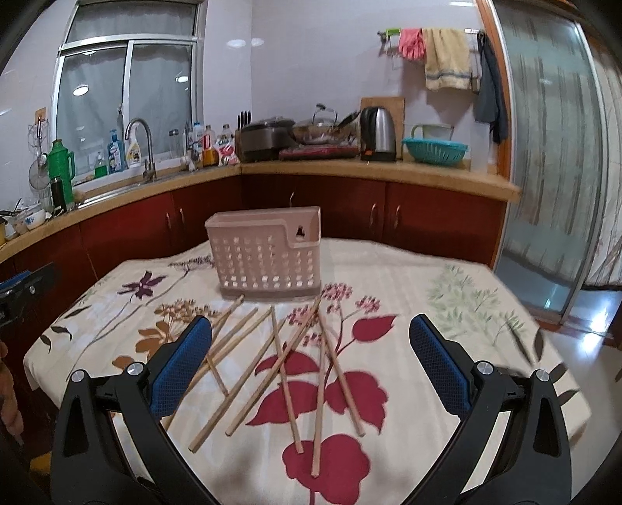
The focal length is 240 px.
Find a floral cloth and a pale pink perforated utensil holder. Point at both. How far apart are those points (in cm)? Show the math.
Floral cloth: at (376, 286), depth ≈ 44.0 cm
Pale pink perforated utensil holder: at (266, 253), depth ≈ 37.1 cm
Difference in the image plane ≈ 20.4 cm
Depth difference = 44.0 - 37.1 = 6.9 cm
Straight-line distance = sqrt(difference in the image plane^2 + depth difference^2) = sqrt(20.4^2 + 6.9^2) = 21.5 cm
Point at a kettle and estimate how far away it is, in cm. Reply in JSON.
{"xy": [376, 121], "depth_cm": 77.4}
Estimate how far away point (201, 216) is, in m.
0.966
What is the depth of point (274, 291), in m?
0.402
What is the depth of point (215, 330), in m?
0.339
